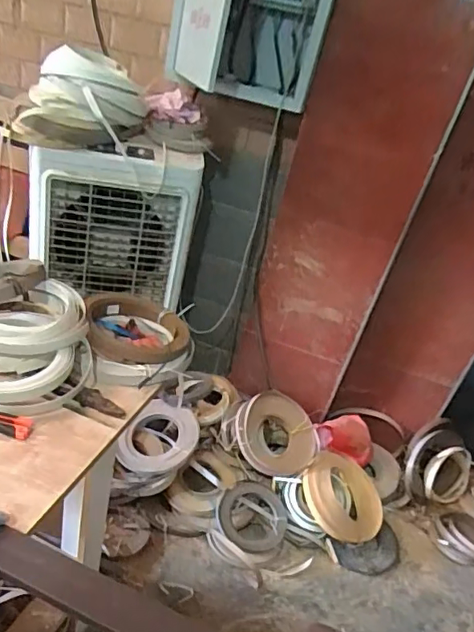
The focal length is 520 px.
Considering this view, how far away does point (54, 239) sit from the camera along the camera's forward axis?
175.3 centimetres

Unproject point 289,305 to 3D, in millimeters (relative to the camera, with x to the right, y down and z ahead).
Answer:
(171, -17, 1912)

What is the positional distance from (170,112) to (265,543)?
54.87 inches

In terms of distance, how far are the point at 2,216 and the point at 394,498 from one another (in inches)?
78.09

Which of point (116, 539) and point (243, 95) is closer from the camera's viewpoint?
point (116, 539)

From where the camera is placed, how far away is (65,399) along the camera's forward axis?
0.821m

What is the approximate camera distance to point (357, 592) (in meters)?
1.496

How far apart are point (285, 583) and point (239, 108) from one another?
60.46 inches

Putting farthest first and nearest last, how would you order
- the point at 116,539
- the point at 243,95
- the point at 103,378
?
1. the point at 243,95
2. the point at 116,539
3. the point at 103,378

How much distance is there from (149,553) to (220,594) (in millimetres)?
249

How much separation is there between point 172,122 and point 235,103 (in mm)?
240

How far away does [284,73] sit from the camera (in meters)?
1.826

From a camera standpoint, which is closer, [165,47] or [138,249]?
[138,249]

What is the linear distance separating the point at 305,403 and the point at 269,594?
716 mm

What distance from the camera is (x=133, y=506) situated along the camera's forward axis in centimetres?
158.1

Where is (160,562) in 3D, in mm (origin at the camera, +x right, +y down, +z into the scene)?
(-232, 758, 1463)

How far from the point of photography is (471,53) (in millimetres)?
1696

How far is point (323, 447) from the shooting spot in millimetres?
1787

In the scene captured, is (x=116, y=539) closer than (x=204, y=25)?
Yes

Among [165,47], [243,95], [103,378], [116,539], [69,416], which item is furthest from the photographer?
[165,47]

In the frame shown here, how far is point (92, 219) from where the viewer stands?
1750 millimetres

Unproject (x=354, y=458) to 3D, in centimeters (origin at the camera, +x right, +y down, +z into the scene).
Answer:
(39.6, 50.0, 178.5)

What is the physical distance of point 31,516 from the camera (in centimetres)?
61.2
